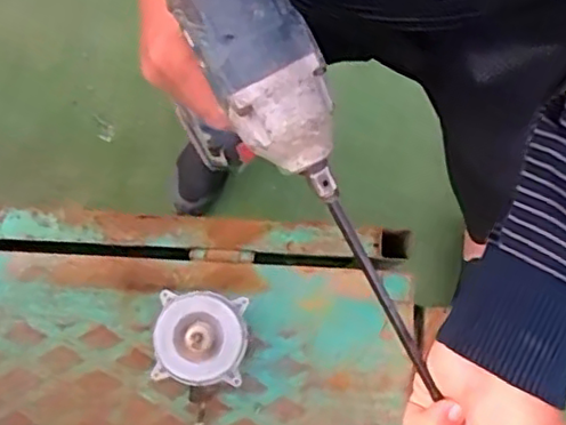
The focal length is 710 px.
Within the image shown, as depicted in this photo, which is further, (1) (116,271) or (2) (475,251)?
(2) (475,251)

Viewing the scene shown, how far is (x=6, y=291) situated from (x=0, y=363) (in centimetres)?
8.4

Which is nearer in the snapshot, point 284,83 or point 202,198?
point 284,83

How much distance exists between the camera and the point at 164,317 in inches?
30.61

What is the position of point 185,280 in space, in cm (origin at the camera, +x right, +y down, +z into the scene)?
(-11.8, 8.3, 87.2)

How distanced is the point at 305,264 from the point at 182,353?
7.93 inches

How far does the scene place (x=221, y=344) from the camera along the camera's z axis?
774mm

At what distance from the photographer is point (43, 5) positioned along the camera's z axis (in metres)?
1.541

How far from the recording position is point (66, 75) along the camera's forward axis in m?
1.498

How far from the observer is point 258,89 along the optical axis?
350 mm

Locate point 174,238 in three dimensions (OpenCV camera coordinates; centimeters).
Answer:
(-13.3, 3.2, 88.1)

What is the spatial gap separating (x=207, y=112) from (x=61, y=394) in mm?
536

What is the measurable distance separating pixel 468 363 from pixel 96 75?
1.268 meters

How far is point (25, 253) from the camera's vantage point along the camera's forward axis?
2.844ft

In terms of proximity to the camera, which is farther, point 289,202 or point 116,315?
point 289,202

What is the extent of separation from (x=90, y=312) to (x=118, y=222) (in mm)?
114

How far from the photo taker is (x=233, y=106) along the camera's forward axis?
1.164 feet

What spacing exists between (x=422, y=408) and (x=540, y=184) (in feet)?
0.475

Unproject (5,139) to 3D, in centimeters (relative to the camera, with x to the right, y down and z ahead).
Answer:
(-56.3, -14.7, 147.9)

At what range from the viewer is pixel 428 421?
0.401 metres

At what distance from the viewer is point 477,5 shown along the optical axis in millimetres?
470

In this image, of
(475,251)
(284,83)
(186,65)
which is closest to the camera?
(284,83)

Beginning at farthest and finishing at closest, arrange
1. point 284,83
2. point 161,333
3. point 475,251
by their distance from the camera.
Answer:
point 475,251 > point 161,333 > point 284,83
